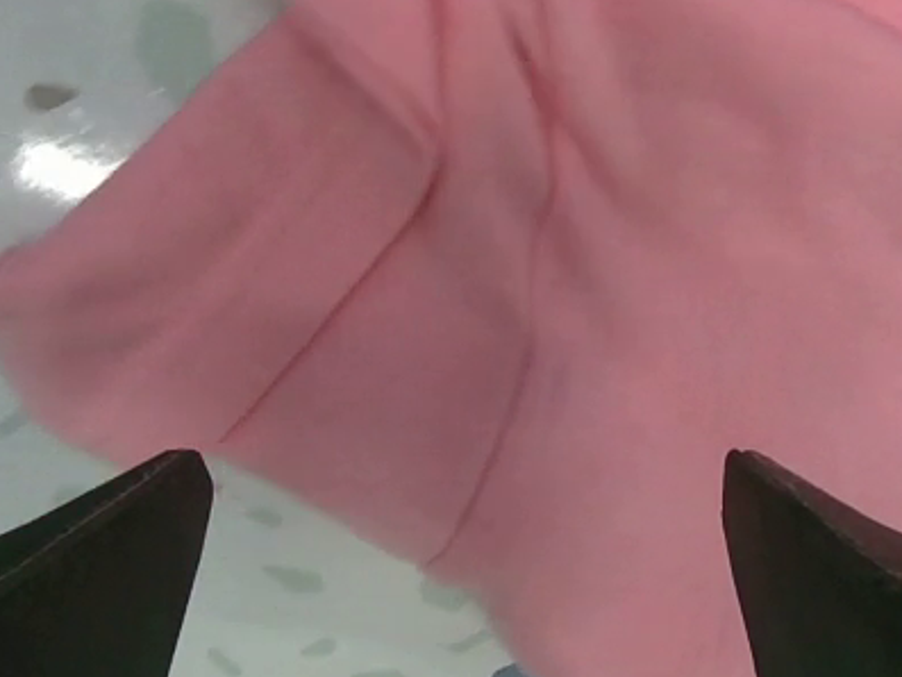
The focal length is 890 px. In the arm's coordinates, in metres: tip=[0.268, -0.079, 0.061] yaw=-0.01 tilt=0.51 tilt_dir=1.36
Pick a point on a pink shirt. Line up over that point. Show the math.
Pink shirt: at (771, 116)
Where the gripper would land: (444, 354)
Error right in the image ≈ 0.070 m
Error up in the image ≈ 0.052 m
Image right, in the arm's axes = (cos(yaw), sin(yaw)) = (cos(-0.01), sin(-0.01)) = (1.000, -0.010)
Image up, in the arm's axes = (-sin(yaw), cos(yaw)) = (0.010, 1.000)
Move = error right * image right + error up * image up = 0.070 * (1.000, -0.010) + 0.052 * (0.010, 1.000) = (0.071, 0.051) m
Target = tip + move = (0.268, -0.079) + (0.071, 0.051) = (0.339, -0.028) m
Distance to move = sqrt(0.071^2 + 0.051^2) = 0.087 m
Lined up before moving (within 0.02 m)? 0.087 >= 0.02, so no
